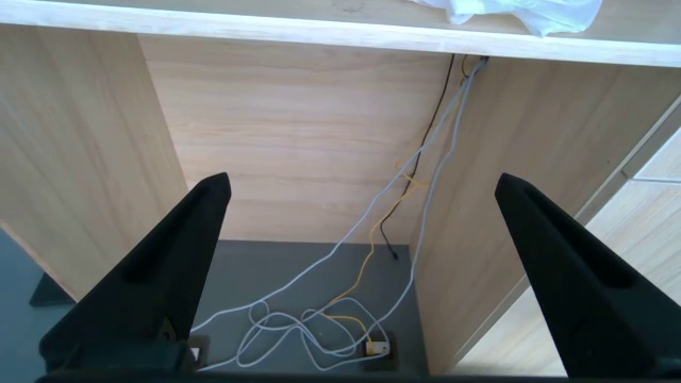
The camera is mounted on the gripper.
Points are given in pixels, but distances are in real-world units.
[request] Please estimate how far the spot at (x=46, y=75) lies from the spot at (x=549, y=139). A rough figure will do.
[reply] 30 in
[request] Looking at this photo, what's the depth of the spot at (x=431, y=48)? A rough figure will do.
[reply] 11 in
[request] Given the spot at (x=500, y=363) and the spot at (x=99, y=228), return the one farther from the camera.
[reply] The spot at (x=500, y=363)
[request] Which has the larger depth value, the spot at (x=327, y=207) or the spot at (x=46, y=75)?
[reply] The spot at (x=327, y=207)
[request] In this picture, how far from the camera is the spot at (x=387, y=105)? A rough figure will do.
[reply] 33 in
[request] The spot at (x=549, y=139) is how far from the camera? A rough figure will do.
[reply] 21 in
